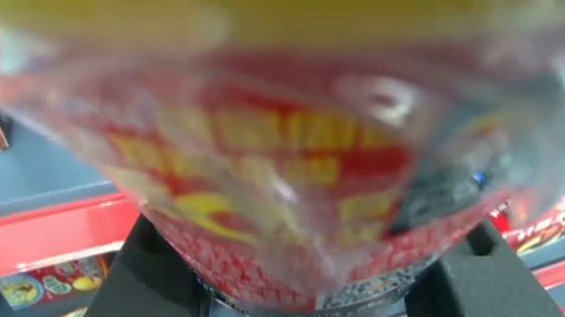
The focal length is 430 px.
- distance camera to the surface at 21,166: 0.298 m.
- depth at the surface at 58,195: 0.285 m.
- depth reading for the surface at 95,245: 0.295 m.
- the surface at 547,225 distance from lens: 0.718 m.
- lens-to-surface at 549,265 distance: 0.766 m.
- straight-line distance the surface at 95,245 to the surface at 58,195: 0.042 m.
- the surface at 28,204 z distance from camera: 0.280 m.
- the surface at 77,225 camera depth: 0.287 m.
